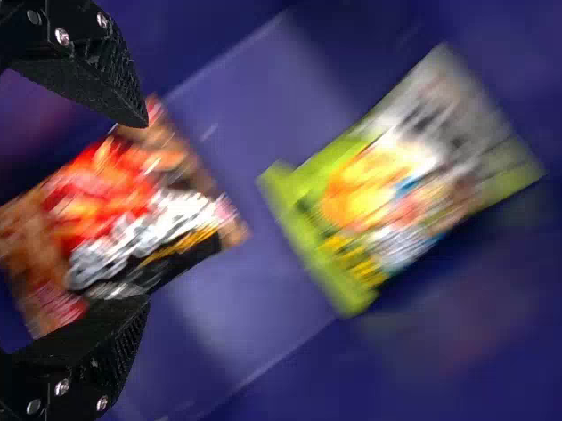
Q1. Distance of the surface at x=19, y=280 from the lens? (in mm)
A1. It's roughly 319mm from the lens.

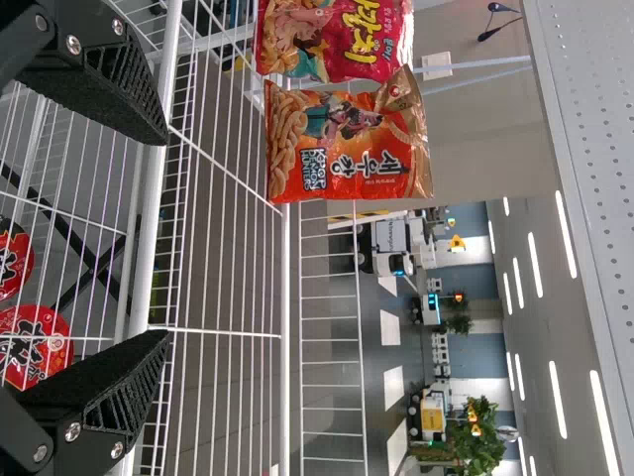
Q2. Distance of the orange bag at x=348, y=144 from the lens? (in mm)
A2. It's roughly 483mm from the lens.

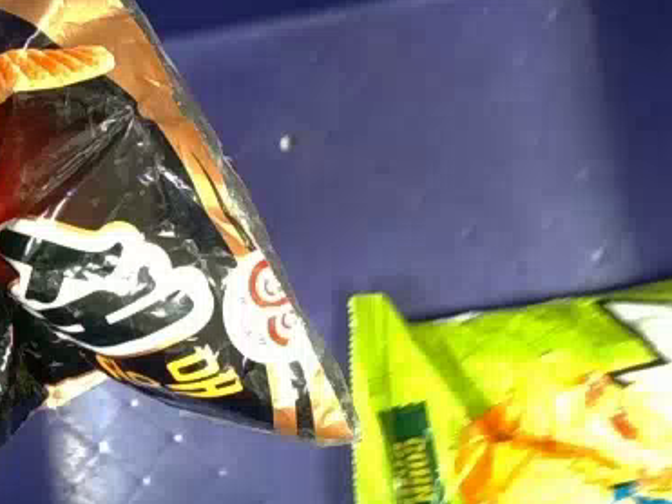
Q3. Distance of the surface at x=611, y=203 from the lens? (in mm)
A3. It's roughly 220mm from the lens.

